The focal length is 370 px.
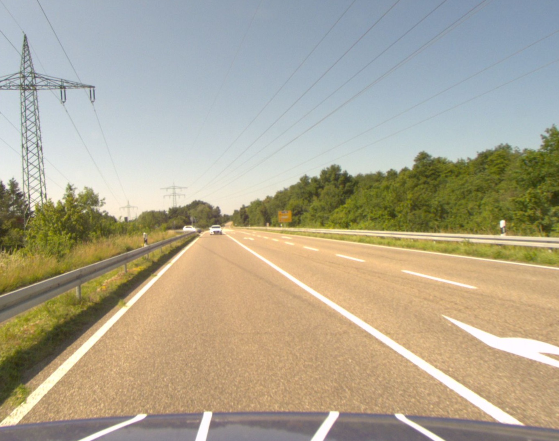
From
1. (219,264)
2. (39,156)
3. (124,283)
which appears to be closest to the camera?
(124,283)

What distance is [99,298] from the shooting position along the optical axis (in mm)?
7383

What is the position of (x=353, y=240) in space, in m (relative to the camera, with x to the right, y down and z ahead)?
(4.86, 1.44, 28.25)

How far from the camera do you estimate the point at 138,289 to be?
9.35 m

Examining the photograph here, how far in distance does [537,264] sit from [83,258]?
1675cm

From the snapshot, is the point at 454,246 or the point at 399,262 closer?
the point at 399,262

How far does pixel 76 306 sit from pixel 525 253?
15.9 m

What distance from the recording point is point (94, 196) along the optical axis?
38637 mm

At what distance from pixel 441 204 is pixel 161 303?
66088 mm

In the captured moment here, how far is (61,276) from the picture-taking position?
42.5 ft

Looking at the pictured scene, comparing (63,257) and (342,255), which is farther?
(342,255)

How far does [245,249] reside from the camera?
78.5ft

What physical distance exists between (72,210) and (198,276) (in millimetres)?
16347

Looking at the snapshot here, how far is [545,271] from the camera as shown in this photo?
496 inches

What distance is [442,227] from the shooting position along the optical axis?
5110 centimetres

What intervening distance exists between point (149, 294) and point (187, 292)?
945mm

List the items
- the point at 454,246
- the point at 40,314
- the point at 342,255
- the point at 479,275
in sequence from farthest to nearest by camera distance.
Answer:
the point at 342,255
the point at 454,246
the point at 479,275
the point at 40,314

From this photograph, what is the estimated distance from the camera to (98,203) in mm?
38415

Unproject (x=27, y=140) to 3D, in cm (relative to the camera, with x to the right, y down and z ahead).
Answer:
(-2943, -938, 3869)

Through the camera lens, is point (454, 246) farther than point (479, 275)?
Yes

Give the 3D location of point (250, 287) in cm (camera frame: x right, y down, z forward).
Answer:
(-86, 176, 983)

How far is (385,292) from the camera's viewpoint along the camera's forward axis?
9136 mm

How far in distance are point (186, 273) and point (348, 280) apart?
16.8 feet
